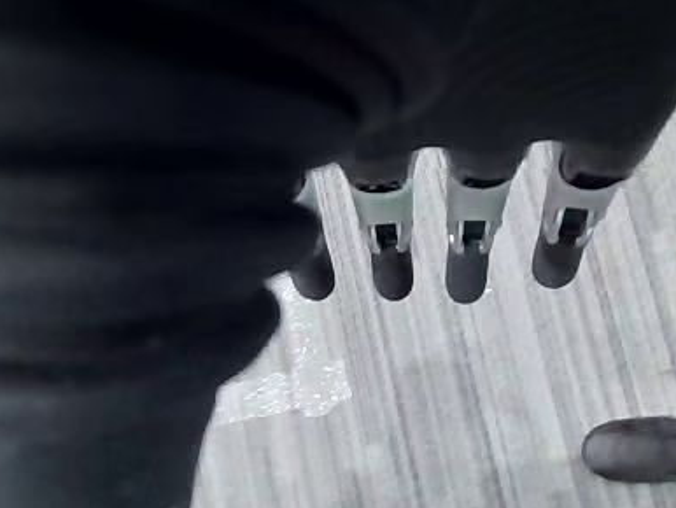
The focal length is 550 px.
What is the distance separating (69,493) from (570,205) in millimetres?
131

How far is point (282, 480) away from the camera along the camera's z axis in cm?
70.7

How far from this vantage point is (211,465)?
2.528 ft

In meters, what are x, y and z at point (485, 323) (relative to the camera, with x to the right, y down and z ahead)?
(0.168, 0.078, 0.619)

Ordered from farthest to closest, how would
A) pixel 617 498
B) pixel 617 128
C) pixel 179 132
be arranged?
pixel 617 498 → pixel 617 128 → pixel 179 132

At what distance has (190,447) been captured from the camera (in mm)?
66

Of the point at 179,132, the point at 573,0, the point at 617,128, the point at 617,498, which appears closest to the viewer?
the point at 179,132

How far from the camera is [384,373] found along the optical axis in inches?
26.04

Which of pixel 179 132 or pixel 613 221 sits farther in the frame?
pixel 613 221

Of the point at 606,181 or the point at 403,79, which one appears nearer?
the point at 403,79

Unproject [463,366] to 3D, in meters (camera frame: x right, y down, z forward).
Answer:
(0.144, 0.130, 0.621)

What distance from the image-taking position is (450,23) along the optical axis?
0.069 m

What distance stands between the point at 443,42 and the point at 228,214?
0.118 feet

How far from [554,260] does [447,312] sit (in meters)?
0.475

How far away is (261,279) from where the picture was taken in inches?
2.47

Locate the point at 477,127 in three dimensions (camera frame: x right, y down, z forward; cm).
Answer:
(2.4, -2.2, 9.9)

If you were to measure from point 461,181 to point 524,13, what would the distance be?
7.9 cm

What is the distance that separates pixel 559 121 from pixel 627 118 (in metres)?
0.012

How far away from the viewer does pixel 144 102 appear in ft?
0.152

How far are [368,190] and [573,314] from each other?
510 mm

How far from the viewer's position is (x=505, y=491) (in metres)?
0.576

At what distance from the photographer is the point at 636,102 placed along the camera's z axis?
0.094 metres

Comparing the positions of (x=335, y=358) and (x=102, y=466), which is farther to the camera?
(x=335, y=358)
